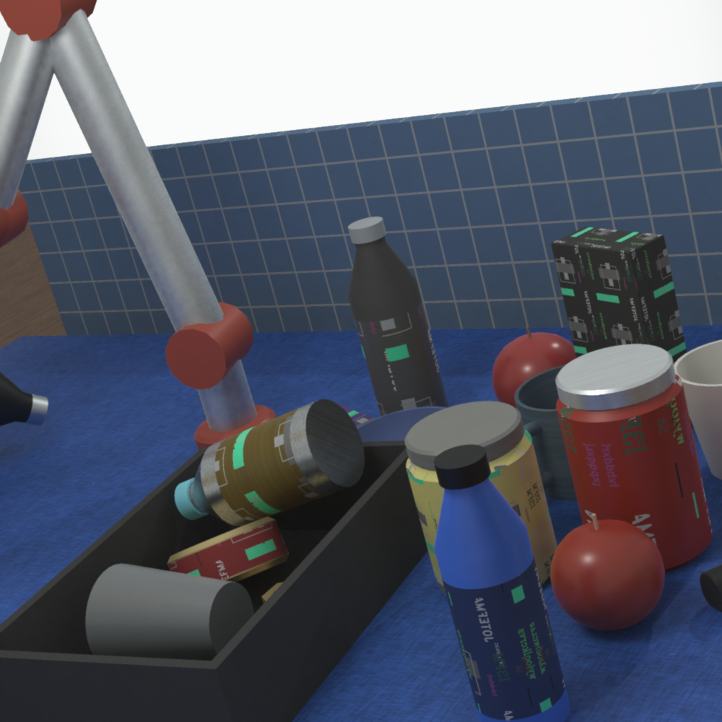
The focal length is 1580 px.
farther from viewpoint the cup near column 163, row 614 vs the bottle near column 495, row 596: the cup
the point at column 620, row 422 or the point at column 26, row 407 farther away: the point at column 26, row 407
distance from camera to the jar near column 634, row 447: 1.02 m
depth reading for the point at column 388, row 690: 1.01 m
closer to camera (the point at column 604, row 564 vs the point at column 286, row 284): the point at column 604, row 564
the point at column 229, row 460 distance to camera: 1.16 m
